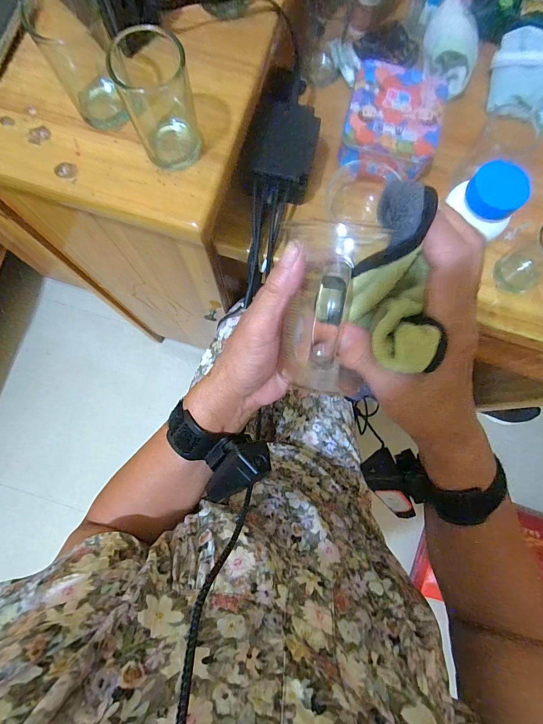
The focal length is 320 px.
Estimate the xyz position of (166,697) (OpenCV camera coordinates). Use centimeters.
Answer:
(-5.4, 17.4, 15.0)

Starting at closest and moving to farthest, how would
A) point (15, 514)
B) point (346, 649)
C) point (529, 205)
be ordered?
point (346, 649) < point (529, 205) < point (15, 514)

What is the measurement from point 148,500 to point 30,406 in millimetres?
1036

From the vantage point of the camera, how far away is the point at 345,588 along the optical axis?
0.256m

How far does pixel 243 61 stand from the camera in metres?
0.319

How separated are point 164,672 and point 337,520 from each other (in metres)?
0.222

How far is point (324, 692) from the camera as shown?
164 millimetres

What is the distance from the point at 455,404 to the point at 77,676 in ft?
0.827

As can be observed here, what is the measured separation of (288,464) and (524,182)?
376 millimetres

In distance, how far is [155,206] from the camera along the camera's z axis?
28.7 cm

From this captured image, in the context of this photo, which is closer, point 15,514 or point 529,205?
point 529,205

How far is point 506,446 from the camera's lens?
1.061 m

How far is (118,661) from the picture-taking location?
0.529 ft

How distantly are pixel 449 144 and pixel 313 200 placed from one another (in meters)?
0.177

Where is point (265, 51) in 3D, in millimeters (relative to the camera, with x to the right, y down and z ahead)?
(-7, -283, 324)

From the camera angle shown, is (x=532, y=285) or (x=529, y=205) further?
(x=529, y=205)

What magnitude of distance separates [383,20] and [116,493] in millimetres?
632

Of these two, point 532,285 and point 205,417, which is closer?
point 205,417

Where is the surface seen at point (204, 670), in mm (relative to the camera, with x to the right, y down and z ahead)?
(-38, 174, 165)

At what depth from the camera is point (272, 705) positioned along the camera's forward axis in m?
0.155

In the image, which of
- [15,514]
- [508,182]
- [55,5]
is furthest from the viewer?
[15,514]

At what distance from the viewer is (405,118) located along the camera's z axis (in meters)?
0.369

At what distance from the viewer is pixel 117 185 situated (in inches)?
11.40
